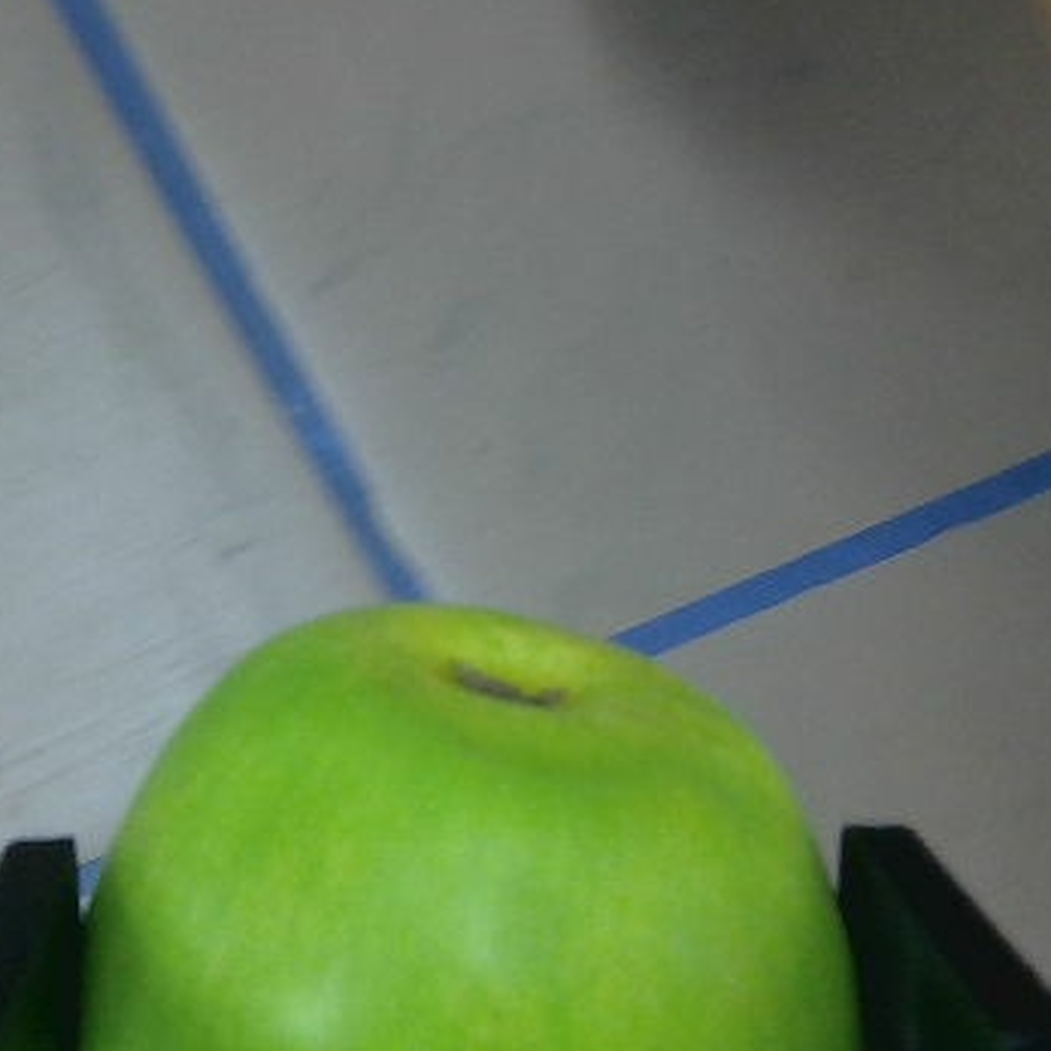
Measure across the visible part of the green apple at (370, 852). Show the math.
Physical size ~ 7.5 cm
Edge pixels: (113, 852), (816, 852)
Size in the image = 816 - 113 = 703 px
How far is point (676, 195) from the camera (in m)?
0.308
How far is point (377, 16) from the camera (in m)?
0.296
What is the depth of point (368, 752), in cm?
14.5
